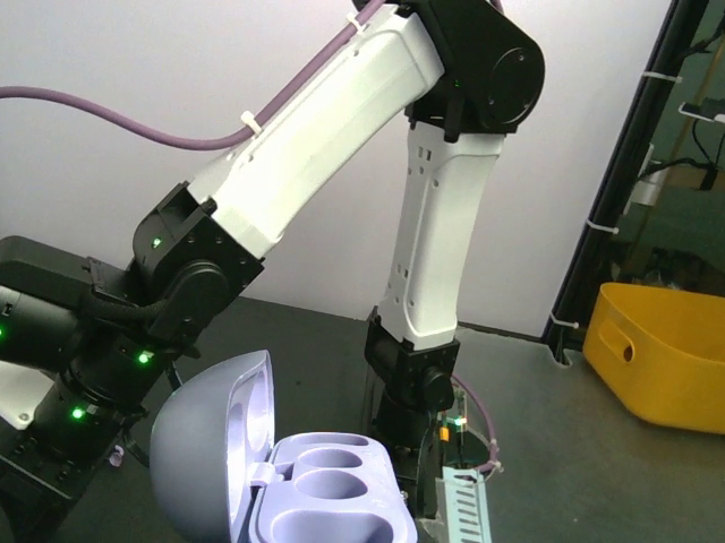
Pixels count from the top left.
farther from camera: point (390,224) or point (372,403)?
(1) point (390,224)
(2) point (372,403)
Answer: (1)
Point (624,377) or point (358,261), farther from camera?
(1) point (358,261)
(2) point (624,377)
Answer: (1)
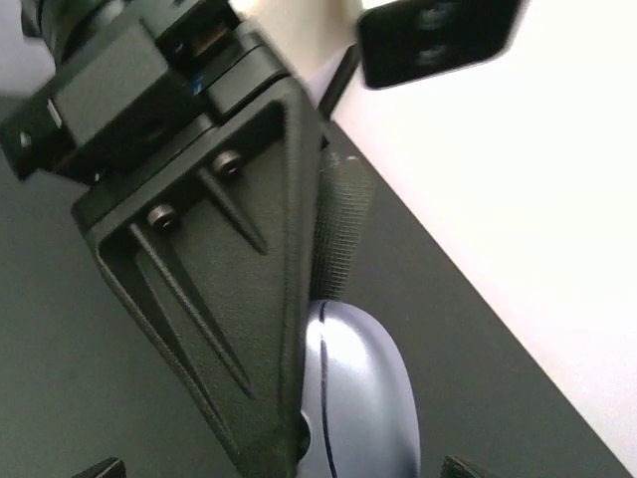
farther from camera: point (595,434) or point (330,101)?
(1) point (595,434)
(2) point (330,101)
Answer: (2)
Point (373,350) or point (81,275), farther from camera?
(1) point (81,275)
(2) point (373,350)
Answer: (1)
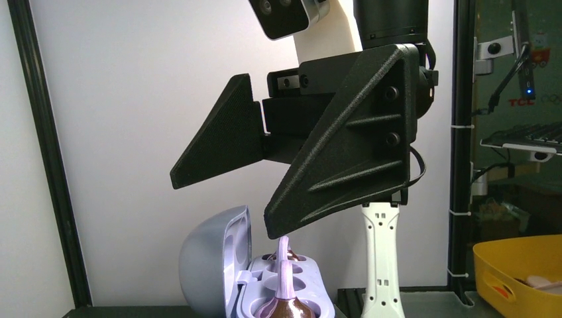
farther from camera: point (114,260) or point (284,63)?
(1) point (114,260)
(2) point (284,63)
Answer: (1)
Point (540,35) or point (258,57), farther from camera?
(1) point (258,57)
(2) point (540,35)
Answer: (2)
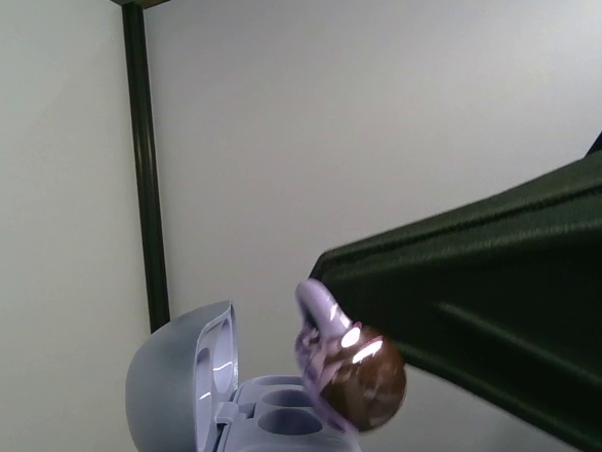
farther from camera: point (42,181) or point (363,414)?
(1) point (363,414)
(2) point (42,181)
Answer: (2)
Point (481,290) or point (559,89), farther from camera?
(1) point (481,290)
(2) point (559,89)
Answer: (2)
